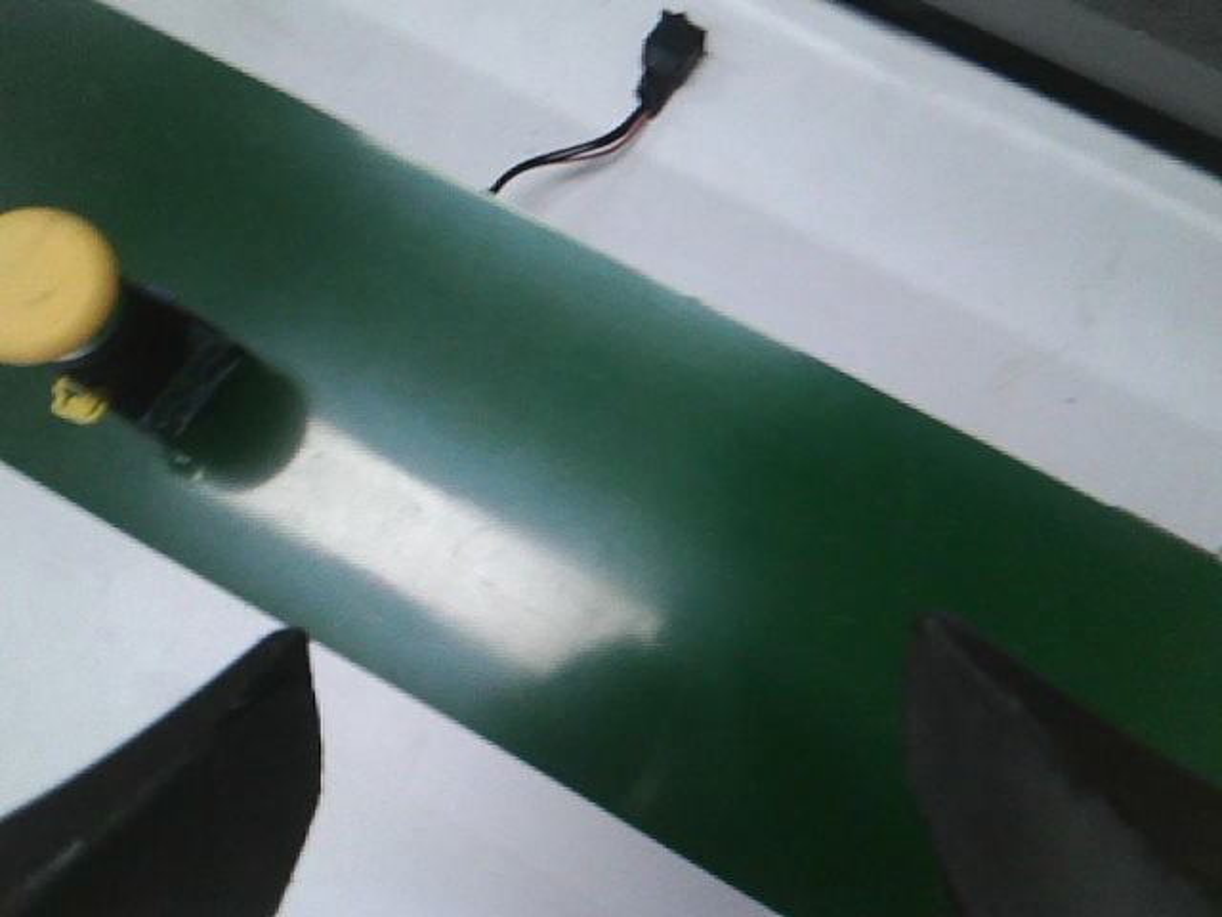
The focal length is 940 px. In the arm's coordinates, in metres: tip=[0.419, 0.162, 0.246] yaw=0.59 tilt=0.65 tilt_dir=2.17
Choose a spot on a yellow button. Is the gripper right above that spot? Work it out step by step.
Yellow button: pixel (58, 262)
Where the gripper would land: (632, 709)
Gap right in the image ≈ -0.125 m
Gap up in the image ≈ 0.098 m
Image right, in the arm's axes = (cos(yaw), sin(yaw)) = (cos(0.59), sin(0.59)) = (0.831, 0.556)
Image up, in the arm's axes = (-sin(yaw), cos(yaw)) = (-0.556, 0.831)
Move = gap right × image right + gap up × image up = -0.125 × (0.831, 0.556) + 0.098 × (-0.556, 0.831) = (-0.158, 0.012) m
Goal = tip + move = (0.419, 0.162) + (-0.158, 0.012) = (0.261, 0.174) m
Distance to move = √((-0.158)² + 0.012²) = 0.158 m
Lined up (within 0.02 m)? 0.158 ≥ 0.02, so no
